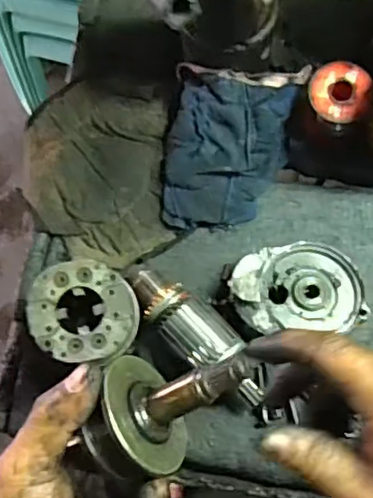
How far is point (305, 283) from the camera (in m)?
0.511
